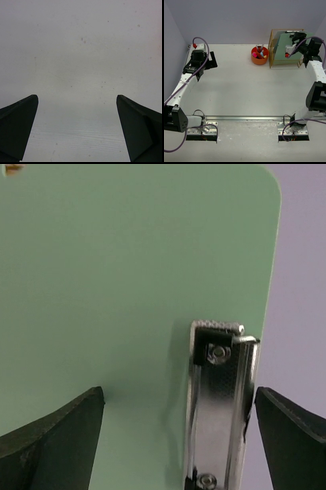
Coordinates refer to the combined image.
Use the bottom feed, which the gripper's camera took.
> The silver metal clip at pixel (218,412) is on the left or the right of the end effector?
Right
